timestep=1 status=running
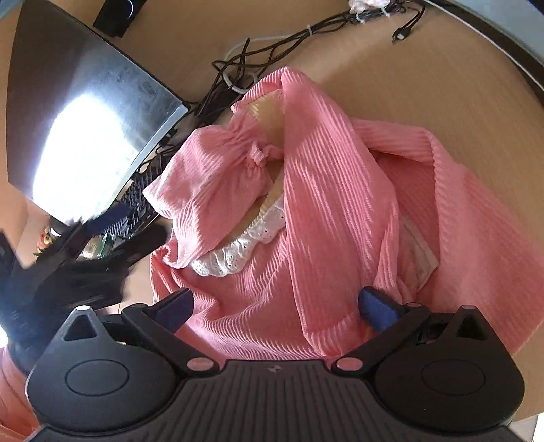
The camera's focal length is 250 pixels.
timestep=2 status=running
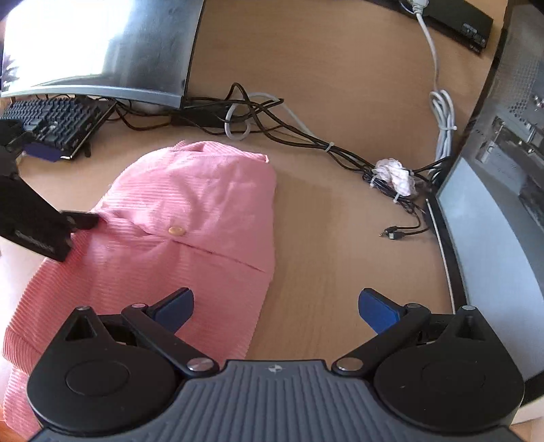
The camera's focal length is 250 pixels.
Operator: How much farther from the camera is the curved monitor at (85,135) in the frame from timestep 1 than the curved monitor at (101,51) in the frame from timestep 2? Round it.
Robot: 13 centimetres
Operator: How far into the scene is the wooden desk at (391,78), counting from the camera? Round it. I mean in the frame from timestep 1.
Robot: 21 centimetres
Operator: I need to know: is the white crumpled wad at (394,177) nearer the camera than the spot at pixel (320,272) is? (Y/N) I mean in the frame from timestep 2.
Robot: N
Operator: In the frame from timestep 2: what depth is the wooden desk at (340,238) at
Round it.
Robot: 29 centimetres
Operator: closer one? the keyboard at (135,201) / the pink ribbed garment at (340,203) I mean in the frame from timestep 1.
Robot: The pink ribbed garment
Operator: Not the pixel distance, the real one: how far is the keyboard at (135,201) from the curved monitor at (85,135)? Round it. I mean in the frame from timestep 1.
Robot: 19 centimetres
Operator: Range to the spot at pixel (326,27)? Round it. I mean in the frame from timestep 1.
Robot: 34 centimetres
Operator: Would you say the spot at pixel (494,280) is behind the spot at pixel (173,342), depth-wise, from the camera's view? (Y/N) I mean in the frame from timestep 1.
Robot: Y
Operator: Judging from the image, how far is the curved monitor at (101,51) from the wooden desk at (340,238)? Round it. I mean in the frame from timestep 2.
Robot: 42 centimetres
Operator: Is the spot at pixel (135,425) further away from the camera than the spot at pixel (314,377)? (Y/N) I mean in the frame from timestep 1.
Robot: N
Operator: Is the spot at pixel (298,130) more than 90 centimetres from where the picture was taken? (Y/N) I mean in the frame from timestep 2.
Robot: N
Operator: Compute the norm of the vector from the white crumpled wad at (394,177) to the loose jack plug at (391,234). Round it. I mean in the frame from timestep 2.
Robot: 11 centimetres
